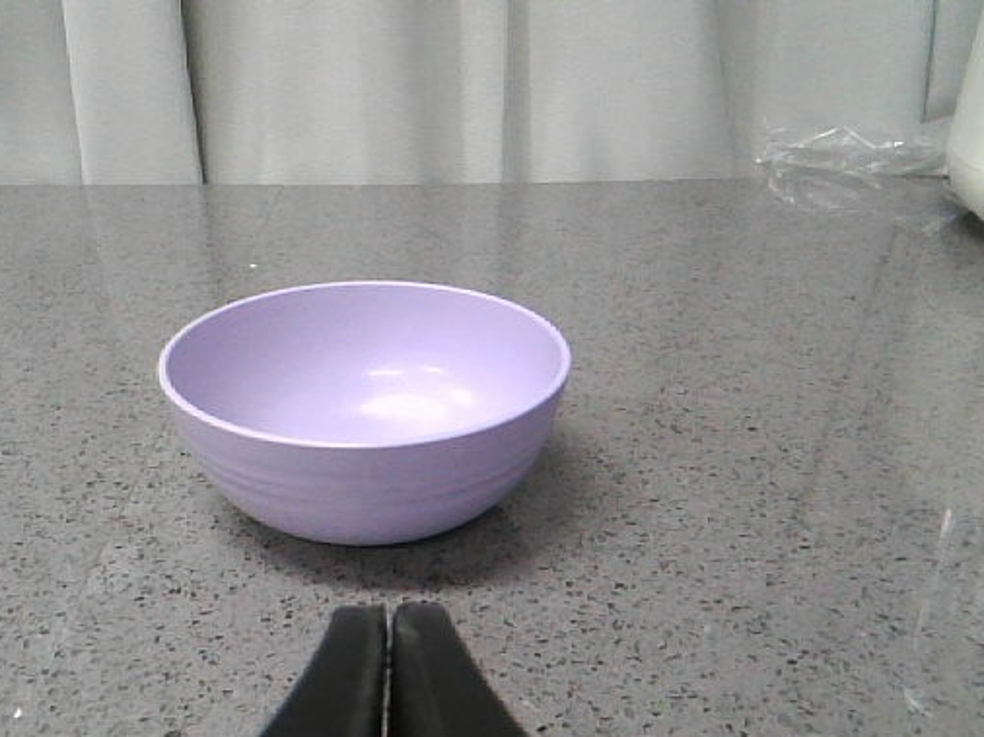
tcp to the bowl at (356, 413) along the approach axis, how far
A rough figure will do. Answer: 10 in
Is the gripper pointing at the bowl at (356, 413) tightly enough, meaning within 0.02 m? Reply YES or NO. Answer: NO
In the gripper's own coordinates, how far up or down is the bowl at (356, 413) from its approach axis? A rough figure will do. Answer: down 2 in
